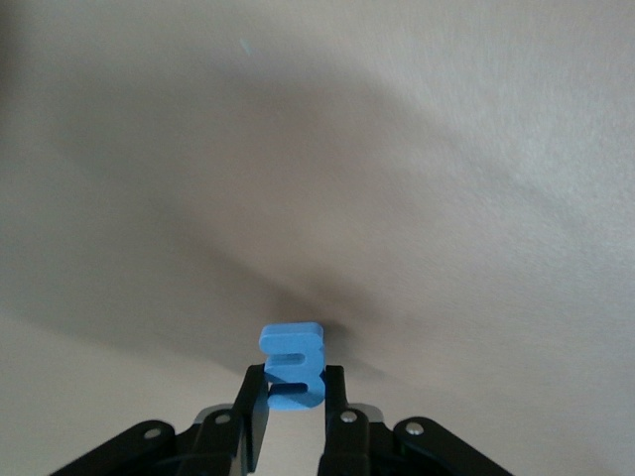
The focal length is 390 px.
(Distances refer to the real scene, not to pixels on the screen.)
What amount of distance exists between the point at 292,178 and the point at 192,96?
0.153 ft

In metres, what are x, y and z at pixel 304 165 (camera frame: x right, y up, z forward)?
(-0.006, 0.029, 0.146)

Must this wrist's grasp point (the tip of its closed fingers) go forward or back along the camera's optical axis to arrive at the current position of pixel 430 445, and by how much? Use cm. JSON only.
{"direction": "back", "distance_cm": 6.3}

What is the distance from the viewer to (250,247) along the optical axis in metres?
0.158

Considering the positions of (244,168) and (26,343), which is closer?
(244,168)

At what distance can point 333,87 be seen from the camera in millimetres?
136

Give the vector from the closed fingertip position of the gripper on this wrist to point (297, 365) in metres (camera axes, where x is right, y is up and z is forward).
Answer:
(0.001, 0.015, -0.016)

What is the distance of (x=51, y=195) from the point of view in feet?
0.509

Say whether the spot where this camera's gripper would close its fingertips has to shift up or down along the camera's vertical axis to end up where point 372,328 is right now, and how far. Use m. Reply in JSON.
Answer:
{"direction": "up", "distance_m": 0.025}

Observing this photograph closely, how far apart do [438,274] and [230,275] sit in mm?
86

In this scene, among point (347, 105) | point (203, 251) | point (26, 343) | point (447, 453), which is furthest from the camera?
point (26, 343)

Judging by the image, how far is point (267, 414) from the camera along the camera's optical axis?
6.24 inches

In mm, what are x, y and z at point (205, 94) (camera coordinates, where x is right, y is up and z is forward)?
(-42, 54, 139)

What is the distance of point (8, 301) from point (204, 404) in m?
0.101

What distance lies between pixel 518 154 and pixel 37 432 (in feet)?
0.862

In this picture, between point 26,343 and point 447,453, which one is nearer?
point 447,453

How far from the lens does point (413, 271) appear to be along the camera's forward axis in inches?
6.20

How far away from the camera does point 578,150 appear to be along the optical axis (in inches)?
5.45

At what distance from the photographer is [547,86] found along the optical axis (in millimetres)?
132

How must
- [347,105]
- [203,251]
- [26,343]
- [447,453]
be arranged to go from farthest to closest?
[26,343] → [203,251] → [347,105] → [447,453]

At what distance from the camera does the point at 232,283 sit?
164 mm

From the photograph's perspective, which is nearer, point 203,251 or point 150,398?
point 203,251

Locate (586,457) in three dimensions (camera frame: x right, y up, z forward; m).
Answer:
(0.129, -0.104, 0.185)

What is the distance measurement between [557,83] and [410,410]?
0.148 m

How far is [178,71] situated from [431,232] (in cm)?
11.2

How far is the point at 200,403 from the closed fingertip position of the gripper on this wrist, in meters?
0.055

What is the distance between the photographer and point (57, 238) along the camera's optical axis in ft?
0.529
